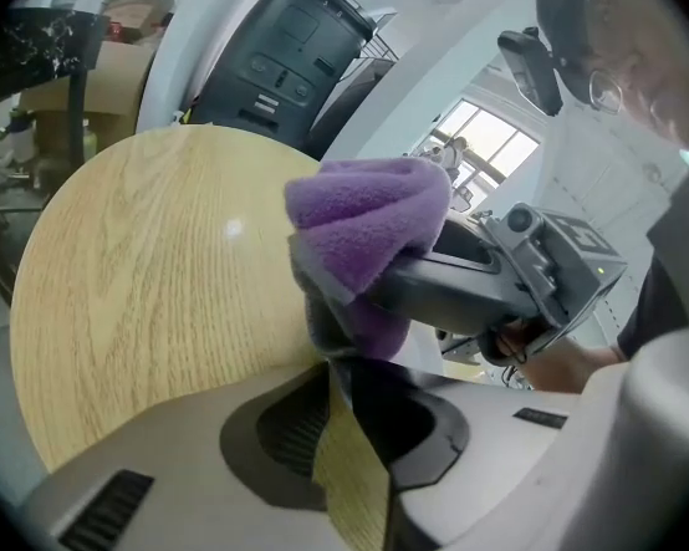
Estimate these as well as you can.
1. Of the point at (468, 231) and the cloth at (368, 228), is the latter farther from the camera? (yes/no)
No
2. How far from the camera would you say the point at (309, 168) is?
32.3 centimetres
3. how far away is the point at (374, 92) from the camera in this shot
61.4 centimetres
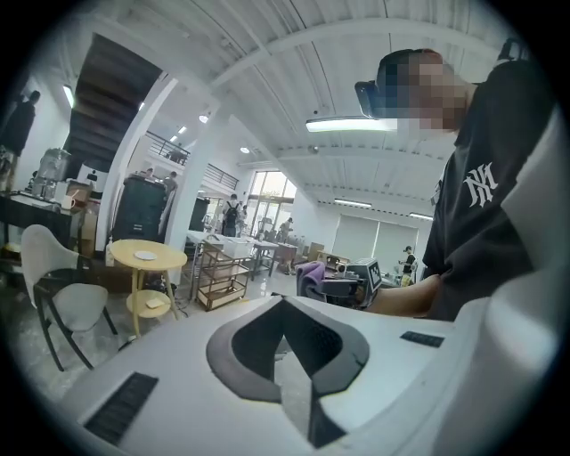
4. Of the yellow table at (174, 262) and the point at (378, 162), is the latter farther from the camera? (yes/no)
Yes
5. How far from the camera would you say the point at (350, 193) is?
372.8 centimetres
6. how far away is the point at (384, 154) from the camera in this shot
175.7 centimetres
